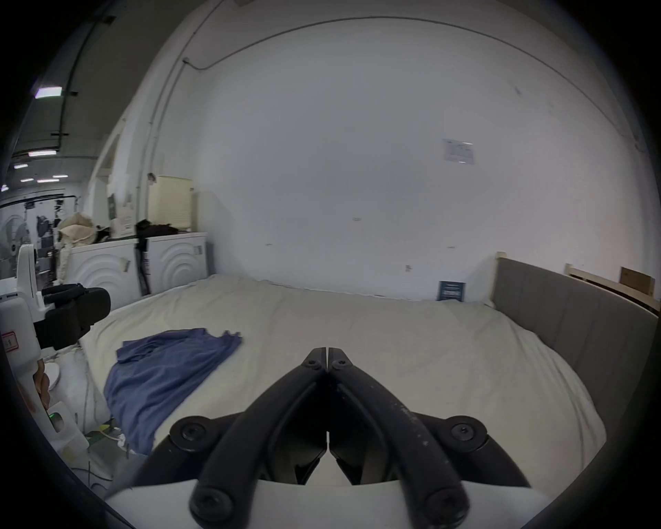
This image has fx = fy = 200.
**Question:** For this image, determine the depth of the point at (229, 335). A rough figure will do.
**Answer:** 58 centimeters

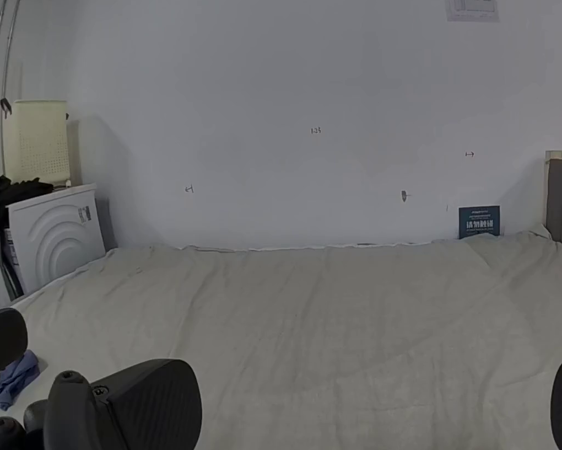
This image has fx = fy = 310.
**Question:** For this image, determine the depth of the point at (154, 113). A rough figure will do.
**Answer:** 148 centimeters

